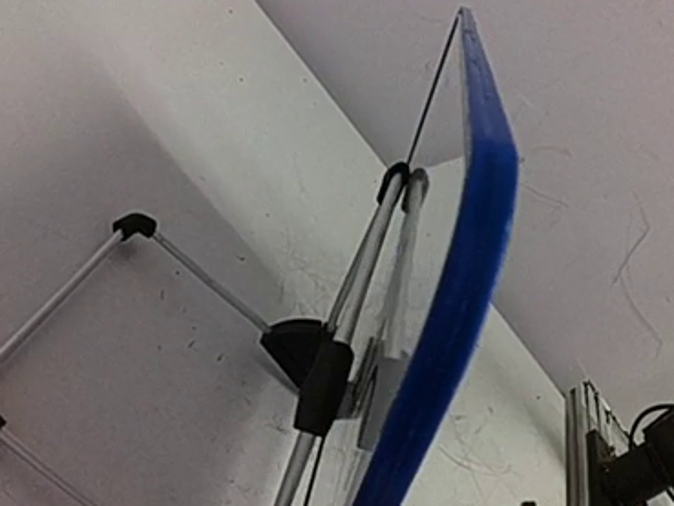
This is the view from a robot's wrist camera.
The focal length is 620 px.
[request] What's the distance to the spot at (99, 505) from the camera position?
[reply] 21.4 cm
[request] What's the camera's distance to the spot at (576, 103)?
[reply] 70.2 cm
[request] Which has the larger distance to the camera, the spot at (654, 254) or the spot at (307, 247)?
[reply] the spot at (654, 254)
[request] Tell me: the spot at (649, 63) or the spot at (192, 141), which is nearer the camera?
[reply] the spot at (192, 141)
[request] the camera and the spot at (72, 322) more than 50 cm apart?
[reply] no
